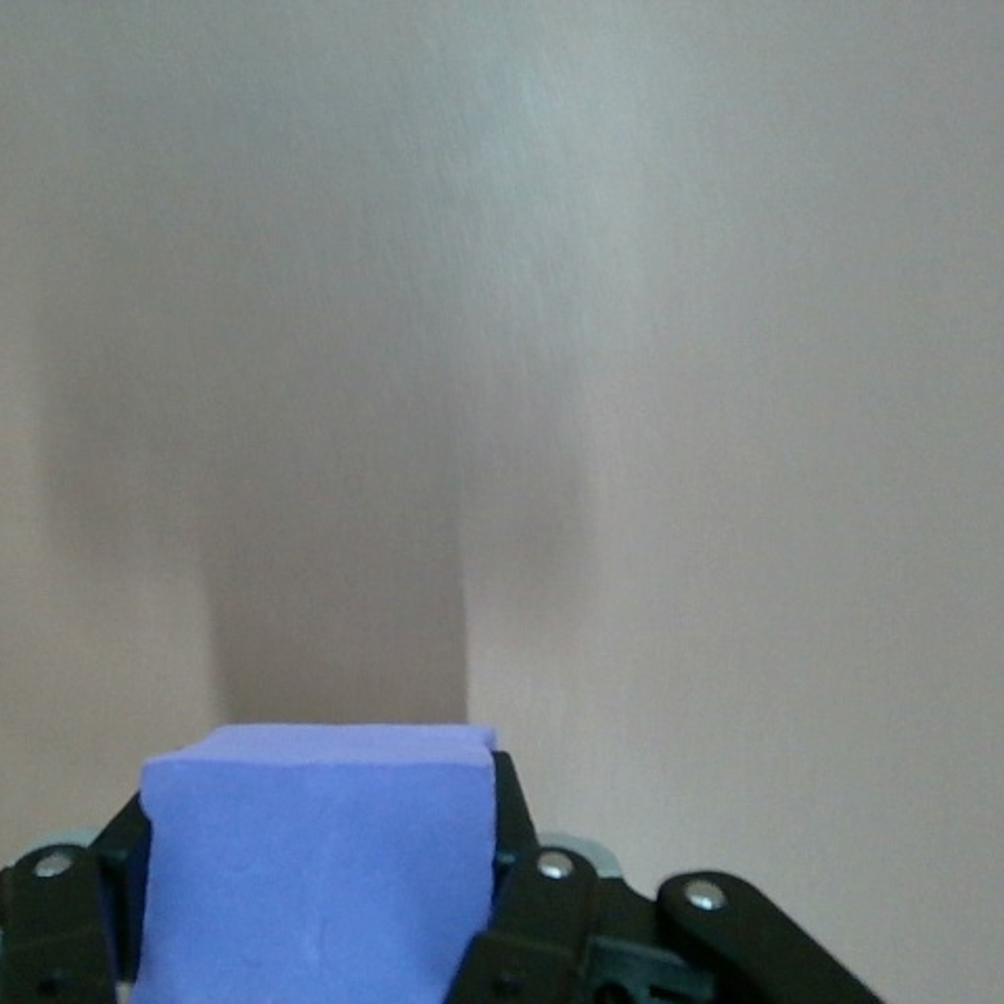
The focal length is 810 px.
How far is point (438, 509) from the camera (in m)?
0.218
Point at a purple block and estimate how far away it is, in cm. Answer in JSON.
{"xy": [325, 852], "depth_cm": 12.4}
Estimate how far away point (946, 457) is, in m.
0.207
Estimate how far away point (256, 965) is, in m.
0.122
